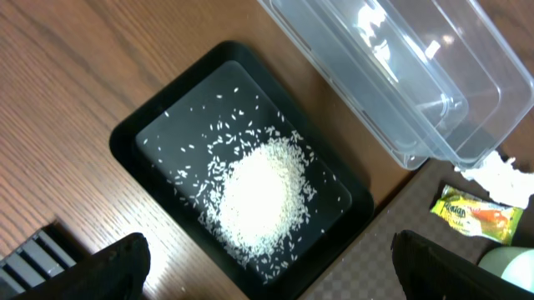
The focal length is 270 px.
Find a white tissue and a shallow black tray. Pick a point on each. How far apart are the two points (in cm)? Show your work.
White tissue: pixel (509, 183), depth ~ 38.3 cm
Shallow black tray: pixel (169, 122), depth ~ 32.6 cm
Difference in the image plane ~ 47.0 cm
Depth difference = 38.3 - 32.6 = 5.7 cm
Straight-line distance = sqrt(difference in the image plane**2 + depth difference**2) = sqrt(47.0**2 + 5.7**2) = 47.3 cm
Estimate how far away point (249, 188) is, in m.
0.338
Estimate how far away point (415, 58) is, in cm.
37.7
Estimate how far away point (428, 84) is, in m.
0.380
